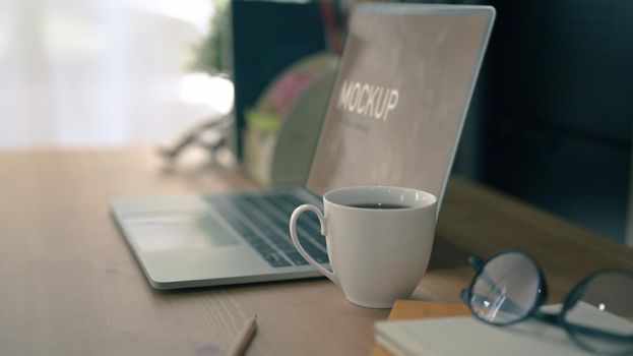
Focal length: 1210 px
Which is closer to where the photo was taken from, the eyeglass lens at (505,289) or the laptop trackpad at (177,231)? eyeglass lens
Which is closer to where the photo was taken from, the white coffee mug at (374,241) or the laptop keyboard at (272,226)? white coffee mug
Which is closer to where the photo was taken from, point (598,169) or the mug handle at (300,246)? mug handle at (300,246)
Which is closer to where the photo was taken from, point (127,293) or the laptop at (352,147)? point (127,293)
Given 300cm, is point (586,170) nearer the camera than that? yes
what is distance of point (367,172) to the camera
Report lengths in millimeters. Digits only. 1107
